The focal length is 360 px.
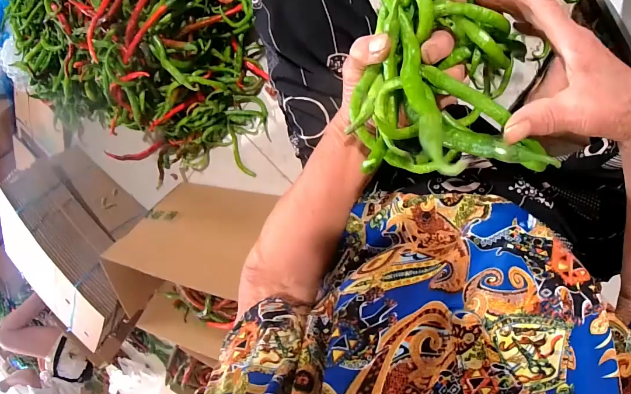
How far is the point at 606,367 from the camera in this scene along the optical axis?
159 millimetres

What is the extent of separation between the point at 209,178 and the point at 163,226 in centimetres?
17.9

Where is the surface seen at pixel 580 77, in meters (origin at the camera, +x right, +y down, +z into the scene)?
(0.160, -0.075, 0.167)

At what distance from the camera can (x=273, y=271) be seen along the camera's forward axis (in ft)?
1.174

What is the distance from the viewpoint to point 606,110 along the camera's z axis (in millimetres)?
159

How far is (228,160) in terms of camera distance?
2.664 ft

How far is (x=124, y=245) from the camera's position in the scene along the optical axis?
725mm

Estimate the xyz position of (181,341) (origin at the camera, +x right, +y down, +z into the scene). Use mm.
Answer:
(-331, 337, 761)

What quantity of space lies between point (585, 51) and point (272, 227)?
312 millimetres

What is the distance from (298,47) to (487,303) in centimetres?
29.4

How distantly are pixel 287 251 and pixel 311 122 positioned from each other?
5.84 inches

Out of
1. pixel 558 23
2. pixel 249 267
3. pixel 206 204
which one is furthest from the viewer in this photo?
pixel 206 204

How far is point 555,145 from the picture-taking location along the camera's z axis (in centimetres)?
55.1

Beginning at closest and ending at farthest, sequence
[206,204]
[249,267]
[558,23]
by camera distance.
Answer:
[558,23] → [249,267] → [206,204]

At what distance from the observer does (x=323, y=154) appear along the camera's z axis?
348 millimetres

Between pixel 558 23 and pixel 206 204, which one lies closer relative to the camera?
pixel 558 23

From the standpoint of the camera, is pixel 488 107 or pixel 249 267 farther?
pixel 249 267

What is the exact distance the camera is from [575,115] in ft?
0.554

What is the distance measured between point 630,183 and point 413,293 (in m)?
0.200

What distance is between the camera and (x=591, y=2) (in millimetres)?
385

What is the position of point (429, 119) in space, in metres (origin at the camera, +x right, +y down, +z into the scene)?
(0.061, -0.042, 0.183)

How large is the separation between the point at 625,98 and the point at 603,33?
1.502 feet
